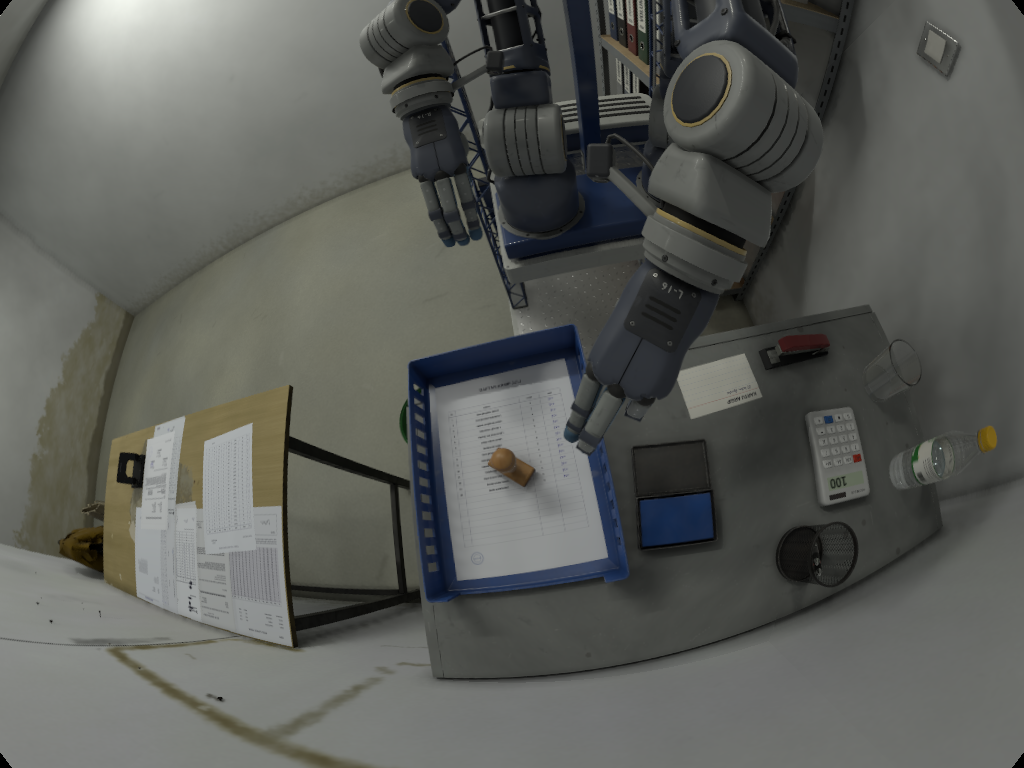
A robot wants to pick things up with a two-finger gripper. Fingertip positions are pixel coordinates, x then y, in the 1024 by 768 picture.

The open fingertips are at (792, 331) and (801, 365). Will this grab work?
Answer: Yes

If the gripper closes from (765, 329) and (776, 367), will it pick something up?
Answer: No

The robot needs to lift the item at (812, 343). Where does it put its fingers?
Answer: [[792, 331], [805, 365]]

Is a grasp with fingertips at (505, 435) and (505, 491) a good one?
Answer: Yes

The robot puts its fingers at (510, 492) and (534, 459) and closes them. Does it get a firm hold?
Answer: No

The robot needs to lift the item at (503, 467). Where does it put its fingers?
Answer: [[494, 478], [519, 448]]

